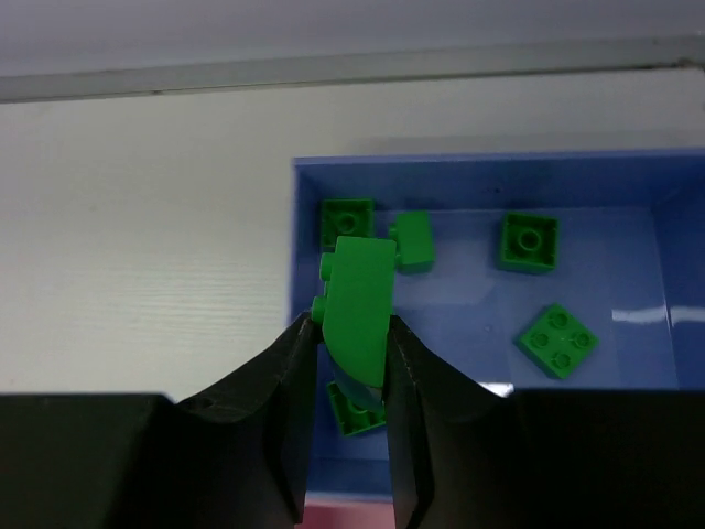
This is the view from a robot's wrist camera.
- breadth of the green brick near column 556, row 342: 3.3 centimeters
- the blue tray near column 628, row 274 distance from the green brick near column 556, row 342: 7.1 centimeters
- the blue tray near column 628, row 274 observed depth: 27.0 centimeters
